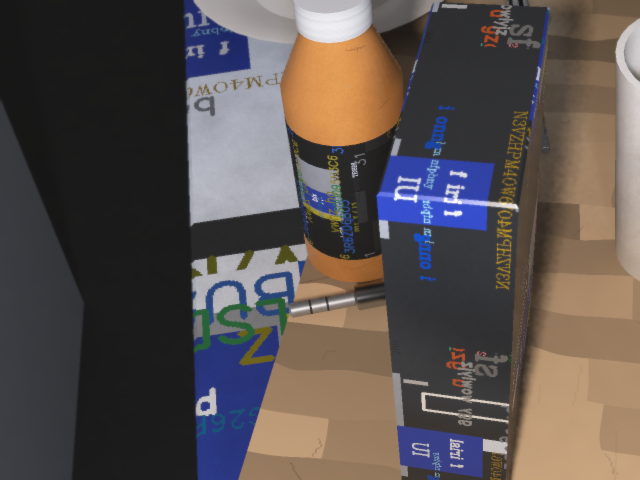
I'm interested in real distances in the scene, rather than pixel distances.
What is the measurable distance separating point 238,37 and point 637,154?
28.8 centimetres

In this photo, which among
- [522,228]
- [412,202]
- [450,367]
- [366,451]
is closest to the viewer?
[412,202]

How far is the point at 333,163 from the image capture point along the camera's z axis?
42.0 centimetres

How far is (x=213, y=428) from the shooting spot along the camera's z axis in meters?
0.425

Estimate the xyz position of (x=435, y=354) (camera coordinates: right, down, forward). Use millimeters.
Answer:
(35, 35, 317)

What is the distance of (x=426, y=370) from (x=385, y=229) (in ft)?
0.205

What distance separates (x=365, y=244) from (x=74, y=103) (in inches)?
69.67

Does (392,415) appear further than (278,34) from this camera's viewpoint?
No

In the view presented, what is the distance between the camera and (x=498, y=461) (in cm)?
35.2

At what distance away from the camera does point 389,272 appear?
295 mm

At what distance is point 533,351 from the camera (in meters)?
0.434

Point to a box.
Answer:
(463, 237)

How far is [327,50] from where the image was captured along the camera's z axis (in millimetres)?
393

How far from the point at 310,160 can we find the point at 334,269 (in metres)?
0.064

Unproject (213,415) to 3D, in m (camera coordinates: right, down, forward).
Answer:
(-0.044, 0.073, 0.429)

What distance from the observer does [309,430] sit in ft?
1.371

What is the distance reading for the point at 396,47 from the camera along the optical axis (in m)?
0.592

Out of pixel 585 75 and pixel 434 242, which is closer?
pixel 434 242
